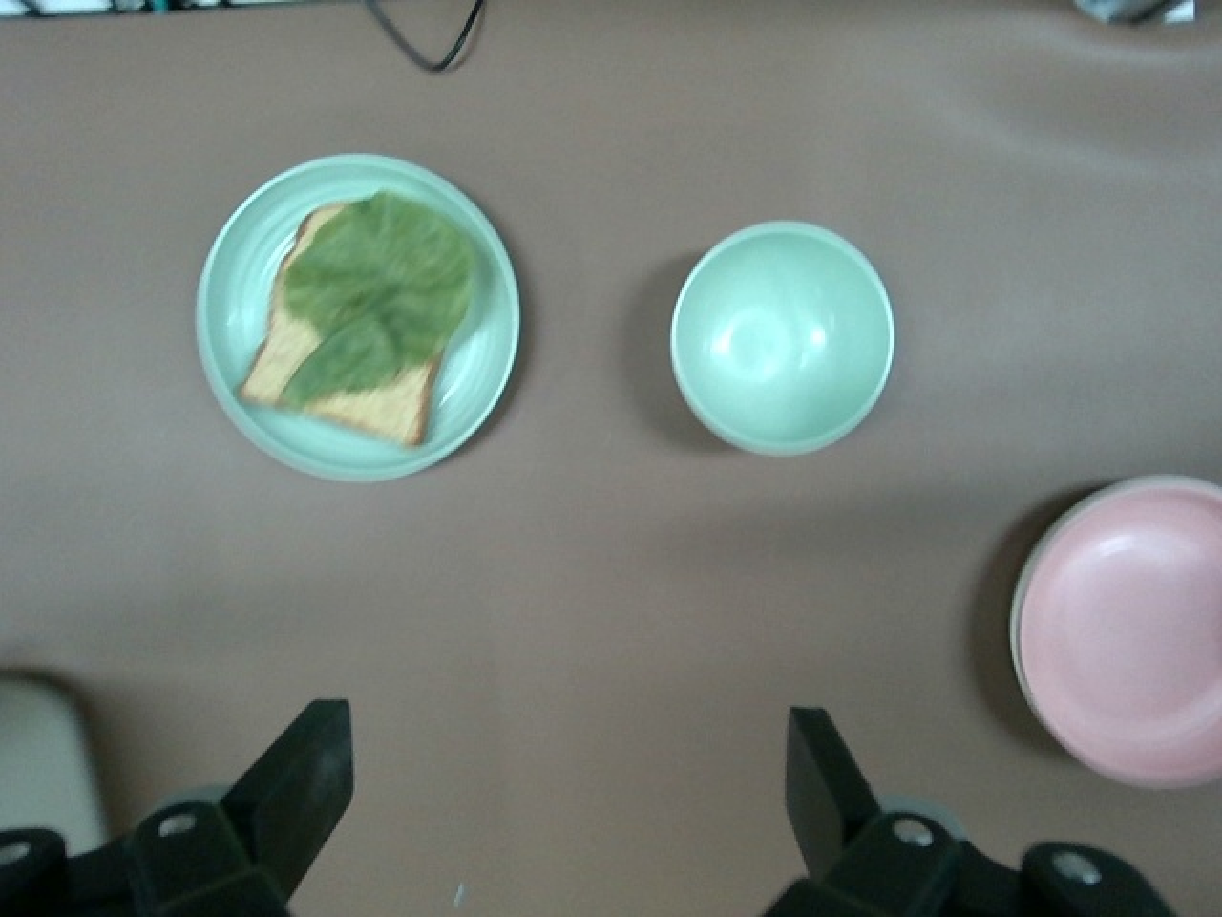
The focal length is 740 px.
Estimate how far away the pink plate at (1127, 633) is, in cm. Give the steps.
Actual size ≈ 19.5 cm
Edges: (1116, 484), (1116, 780)
Size in pixels = 780 − 484 = 296 px
Depth = focal length × actual size / size in pixels = 740 × 19.5 / 296 = 48.8 cm
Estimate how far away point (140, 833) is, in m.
0.105
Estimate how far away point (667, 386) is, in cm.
49.3
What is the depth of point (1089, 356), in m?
0.500
